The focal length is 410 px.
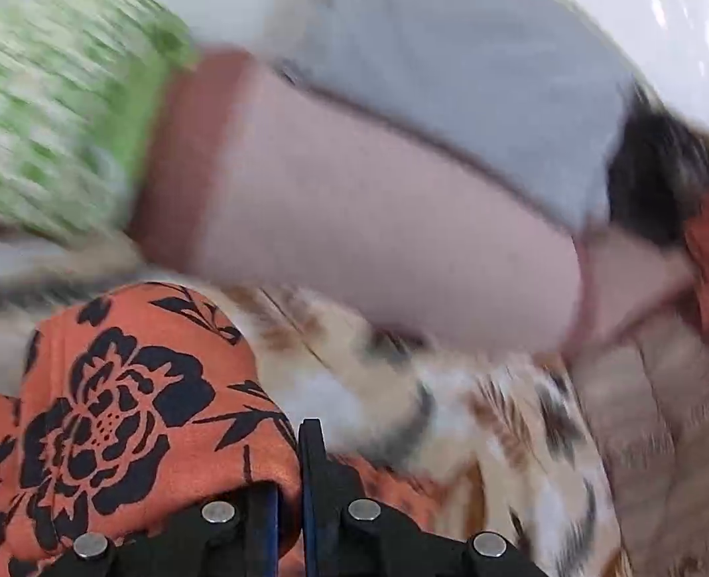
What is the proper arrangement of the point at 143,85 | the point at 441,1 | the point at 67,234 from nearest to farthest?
the point at 67,234
the point at 143,85
the point at 441,1

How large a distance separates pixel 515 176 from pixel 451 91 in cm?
16.5

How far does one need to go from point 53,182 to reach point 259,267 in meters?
0.25

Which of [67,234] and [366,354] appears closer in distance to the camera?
[67,234]

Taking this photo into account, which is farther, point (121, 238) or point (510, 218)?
point (510, 218)

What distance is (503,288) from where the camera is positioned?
0.57 m

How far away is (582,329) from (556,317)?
0.10 meters

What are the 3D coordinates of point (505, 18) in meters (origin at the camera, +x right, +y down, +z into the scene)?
(0.231, -0.381, 0.460)

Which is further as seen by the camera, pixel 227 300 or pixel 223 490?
pixel 227 300

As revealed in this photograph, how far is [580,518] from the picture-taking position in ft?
1.49

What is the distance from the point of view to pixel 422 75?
486 millimetres

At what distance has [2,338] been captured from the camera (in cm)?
25.0

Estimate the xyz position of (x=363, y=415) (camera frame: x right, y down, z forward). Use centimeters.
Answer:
(1.1, 12.9, 40.4)

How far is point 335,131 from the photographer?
0.47 m

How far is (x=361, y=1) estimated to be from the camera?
427 mm

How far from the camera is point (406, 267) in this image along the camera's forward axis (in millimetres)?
508

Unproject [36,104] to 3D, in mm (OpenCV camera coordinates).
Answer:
(-271, -177, 256)

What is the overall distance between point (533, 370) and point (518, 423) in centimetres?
15.7

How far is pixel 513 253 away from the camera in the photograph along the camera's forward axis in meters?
0.57

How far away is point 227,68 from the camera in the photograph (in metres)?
0.46

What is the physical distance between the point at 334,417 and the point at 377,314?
0.573 ft

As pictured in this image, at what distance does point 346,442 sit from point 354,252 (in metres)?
0.22

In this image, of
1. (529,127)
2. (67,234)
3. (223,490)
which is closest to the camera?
(223,490)
